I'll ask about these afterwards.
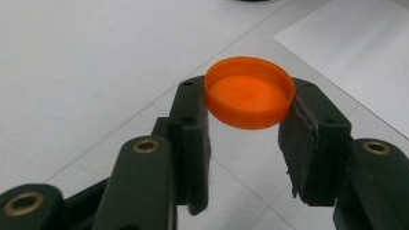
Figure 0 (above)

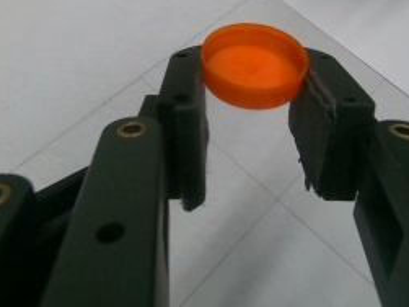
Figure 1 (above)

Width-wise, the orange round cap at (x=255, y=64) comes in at 3 cm.
